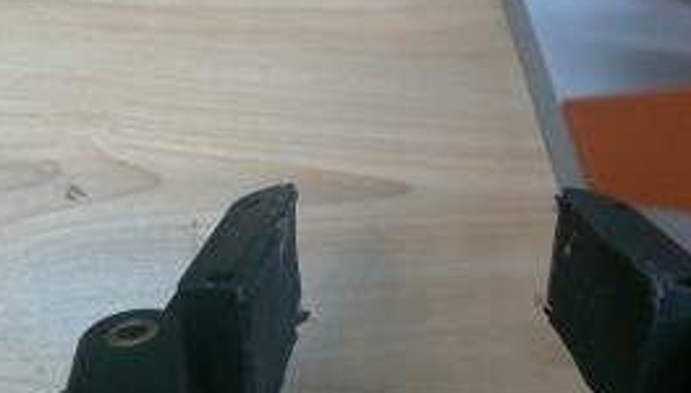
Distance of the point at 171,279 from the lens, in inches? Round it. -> 6 in
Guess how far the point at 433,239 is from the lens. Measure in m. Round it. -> 0.17 m
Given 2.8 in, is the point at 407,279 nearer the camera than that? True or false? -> false
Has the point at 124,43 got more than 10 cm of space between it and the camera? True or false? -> true
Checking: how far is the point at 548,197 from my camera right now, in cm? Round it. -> 18 cm
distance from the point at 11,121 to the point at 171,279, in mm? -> 64 mm
